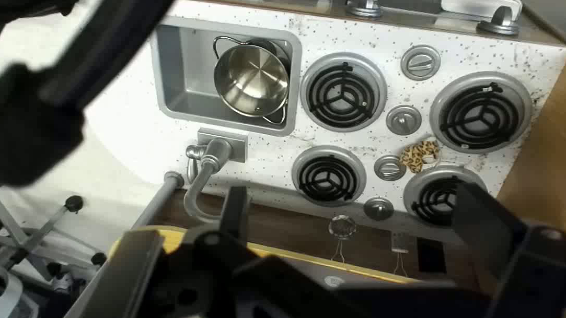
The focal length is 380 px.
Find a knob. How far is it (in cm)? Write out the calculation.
Pixel: (390, 167)
Endpoints: (374, 167), (406, 167)
Apparent span = 406 − 374 = 32 px
Physical span ≈ 5.4 cm
Distance = focal length × physical span / apparent span = 380 × 5.4 / 32 = 64.1 cm
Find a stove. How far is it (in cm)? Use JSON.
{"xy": [377, 140], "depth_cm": 63.8}
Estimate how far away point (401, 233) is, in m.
0.724
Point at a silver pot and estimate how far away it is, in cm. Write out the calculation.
Pixel: (251, 80)
Endpoints: (251, 44), (251, 117)
Apparent span = 117 − 44 = 73 px
Physical span ≈ 12.4 cm
Distance = focal length × physical span / apparent span = 380 × 12.4 / 73 = 64.5 cm
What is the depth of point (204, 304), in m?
0.115
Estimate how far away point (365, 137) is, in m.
0.640
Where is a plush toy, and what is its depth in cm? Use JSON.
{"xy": [420, 155], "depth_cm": 61.4}
